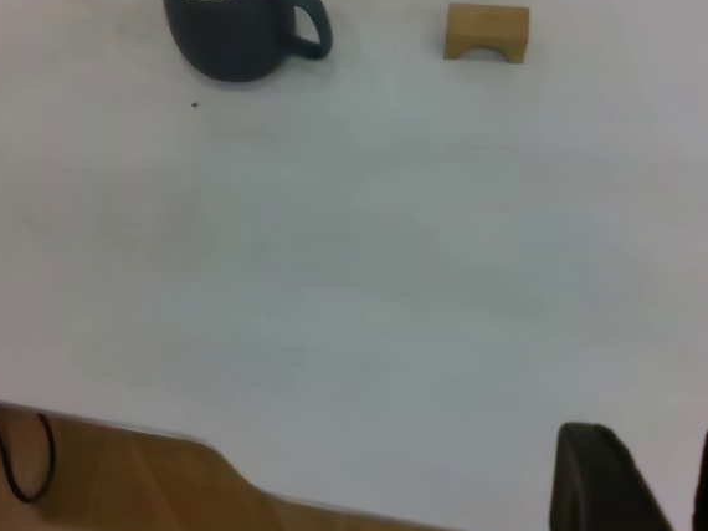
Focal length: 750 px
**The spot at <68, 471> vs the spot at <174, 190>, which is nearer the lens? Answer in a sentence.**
The nearer one is the spot at <174, 190>.

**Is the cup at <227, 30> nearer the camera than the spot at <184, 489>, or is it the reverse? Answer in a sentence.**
Pretty sure it's the cup at <227, 30>.

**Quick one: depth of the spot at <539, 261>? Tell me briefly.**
Around 50.3 centimetres.

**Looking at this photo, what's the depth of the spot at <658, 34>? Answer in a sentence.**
I'd estimate 58.1 centimetres.

